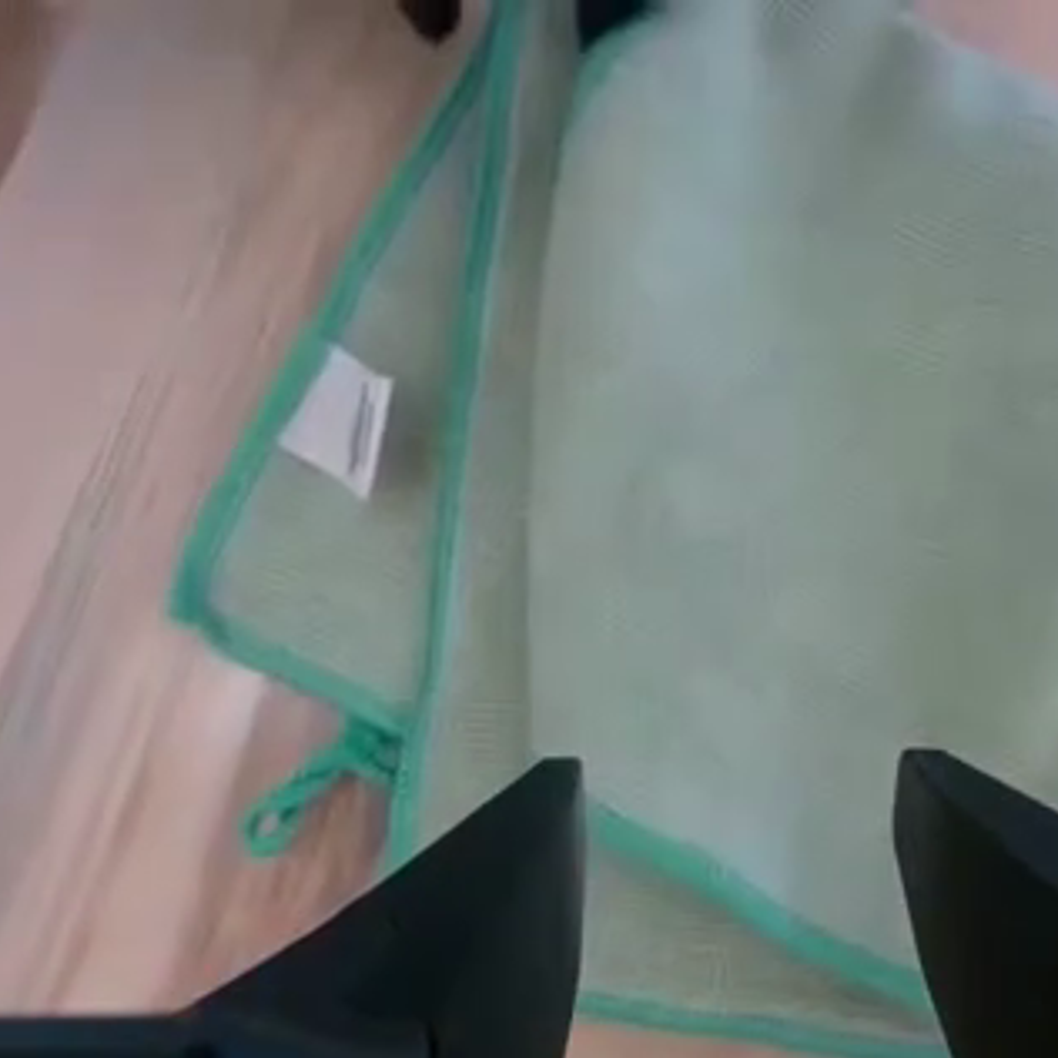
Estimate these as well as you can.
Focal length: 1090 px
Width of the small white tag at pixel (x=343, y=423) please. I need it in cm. ~2.1 centimetres.
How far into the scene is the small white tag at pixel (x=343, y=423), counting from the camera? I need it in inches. ~9.3 inches.
